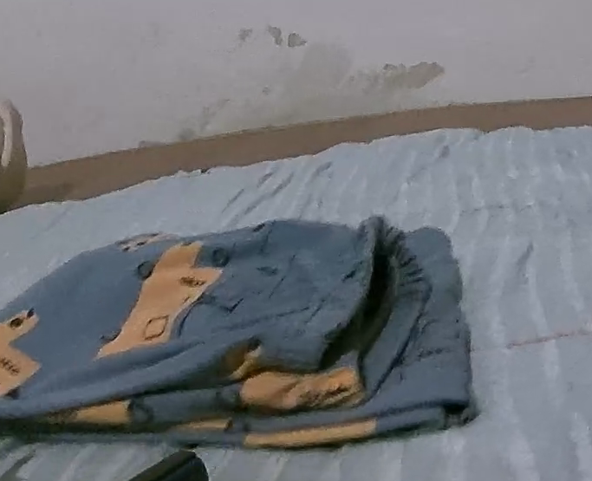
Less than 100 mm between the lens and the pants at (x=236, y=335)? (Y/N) N
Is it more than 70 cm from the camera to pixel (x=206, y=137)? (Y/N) Y
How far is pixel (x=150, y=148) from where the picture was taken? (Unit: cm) Estimated at 163.9 cm.
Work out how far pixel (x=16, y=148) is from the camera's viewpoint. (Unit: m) It's 1.116 m away.
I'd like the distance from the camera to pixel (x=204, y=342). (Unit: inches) 9.5 in or so.
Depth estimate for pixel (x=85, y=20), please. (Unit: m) Roughly 1.692 m.
